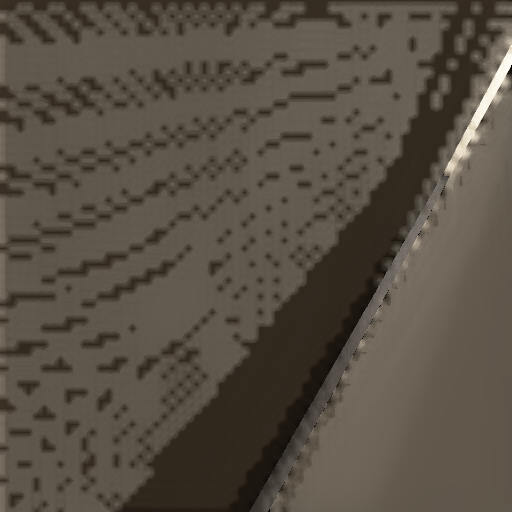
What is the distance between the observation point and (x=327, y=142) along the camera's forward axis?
0.137 metres

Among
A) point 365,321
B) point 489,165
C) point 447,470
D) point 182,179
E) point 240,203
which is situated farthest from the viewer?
point 365,321

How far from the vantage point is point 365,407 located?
10.9cm

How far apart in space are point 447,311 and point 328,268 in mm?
212

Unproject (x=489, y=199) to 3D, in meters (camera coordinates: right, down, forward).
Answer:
(0.064, -0.015, 0.089)

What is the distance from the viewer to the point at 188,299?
10.0cm

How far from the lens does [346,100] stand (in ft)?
0.438

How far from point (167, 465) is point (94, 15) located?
0.578ft

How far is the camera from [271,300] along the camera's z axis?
0.578 ft

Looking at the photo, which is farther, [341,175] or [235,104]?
[341,175]

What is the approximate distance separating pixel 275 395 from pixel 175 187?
1.118 feet

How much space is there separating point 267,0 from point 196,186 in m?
0.042

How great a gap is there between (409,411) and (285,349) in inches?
9.27

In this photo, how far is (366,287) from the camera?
0.917 meters

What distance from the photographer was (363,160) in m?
0.205

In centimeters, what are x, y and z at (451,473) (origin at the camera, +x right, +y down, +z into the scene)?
(1.7, 1.9, 2.9)

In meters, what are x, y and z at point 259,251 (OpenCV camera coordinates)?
(0.001, -0.002, 0.130)

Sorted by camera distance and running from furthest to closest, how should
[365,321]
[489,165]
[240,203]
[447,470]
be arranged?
[365,321] > [489,165] > [240,203] > [447,470]

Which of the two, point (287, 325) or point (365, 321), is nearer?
point (287, 325)

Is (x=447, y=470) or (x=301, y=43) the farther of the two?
(x=301, y=43)

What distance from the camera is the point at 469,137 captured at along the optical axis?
255.3 centimetres

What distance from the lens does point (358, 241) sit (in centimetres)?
35.4

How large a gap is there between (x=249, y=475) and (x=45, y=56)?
2.117ft
